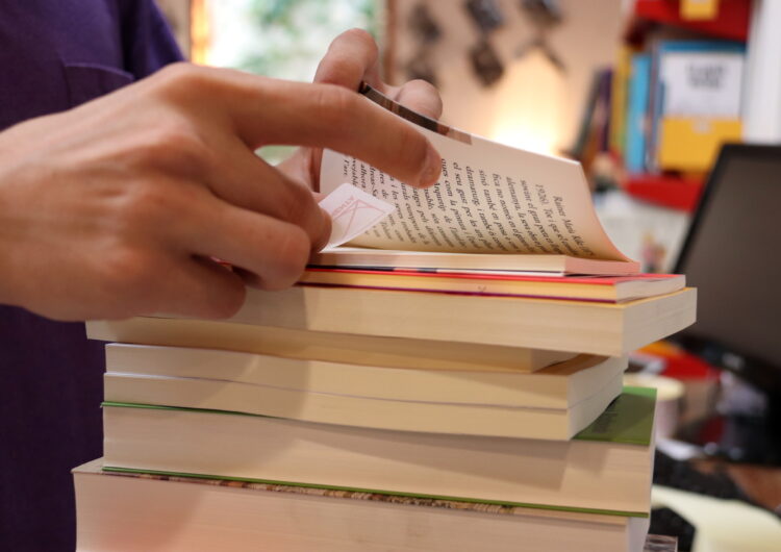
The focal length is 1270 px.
[request] From the image, estimate how long the bottom book in stack near x=361, y=483 really is. Report lengths in inches. Tell me briefly.
[reply] I'd guess 8.6 inches.
[request] What size is the stack of books near x=386, y=407 along its longest edge in inches? Tell me briefly.
[reply] Somewhere around 9.5 inches.
[request] Sanity check: how long is the thick book near x=470, y=319 really in inches? Tell me briefly.
[reply] 8.6 inches, roughly.
[request] Depth of the open book near x=477, y=210 from the viewer in inches? Tell me briefly.
[reply] About 19.9 inches from the camera.
